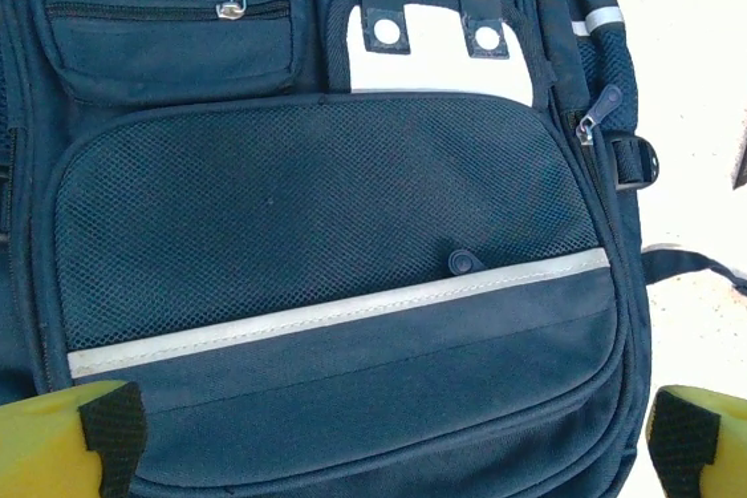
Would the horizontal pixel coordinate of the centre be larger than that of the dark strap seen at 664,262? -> No.
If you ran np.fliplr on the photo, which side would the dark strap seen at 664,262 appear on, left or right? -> Left.
